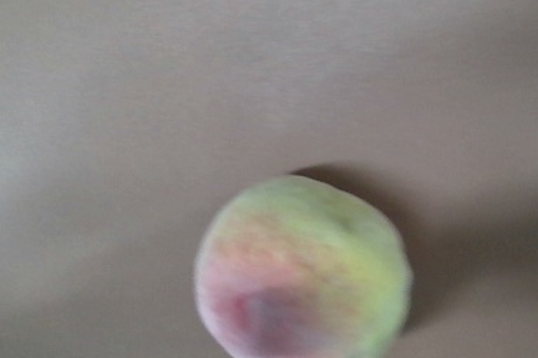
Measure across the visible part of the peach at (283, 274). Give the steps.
Actual span ≈ 7.4 cm
Edges: (208, 230), (393, 338)
Apparent span = √((393 − 208)² + (338 − 230)²) = 214 px
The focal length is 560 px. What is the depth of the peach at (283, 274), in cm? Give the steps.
Distance from the camera = focal length × actual span ÷ apparent span = 560 × 7.4 ÷ 214 = 19.4 cm
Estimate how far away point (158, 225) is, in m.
0.265
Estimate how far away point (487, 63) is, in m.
0.197
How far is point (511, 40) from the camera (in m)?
0.192
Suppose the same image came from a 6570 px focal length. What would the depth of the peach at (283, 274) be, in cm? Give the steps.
Distance from the camera = focal length × actual span ÷ apparent span = 6570 × 7.4 ÷ 214 = 227.2 cm
